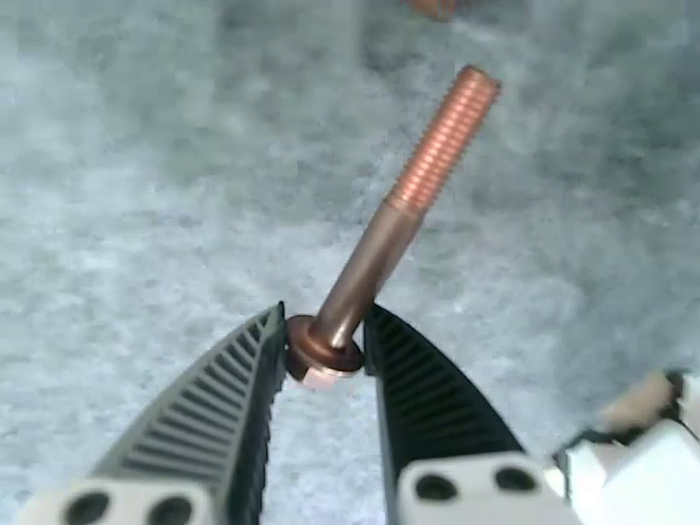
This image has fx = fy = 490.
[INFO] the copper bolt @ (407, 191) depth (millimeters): 105
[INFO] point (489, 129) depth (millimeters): 133
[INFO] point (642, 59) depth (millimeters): 128
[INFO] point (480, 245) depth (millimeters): 152
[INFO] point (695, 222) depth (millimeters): 157
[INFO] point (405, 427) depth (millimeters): 87
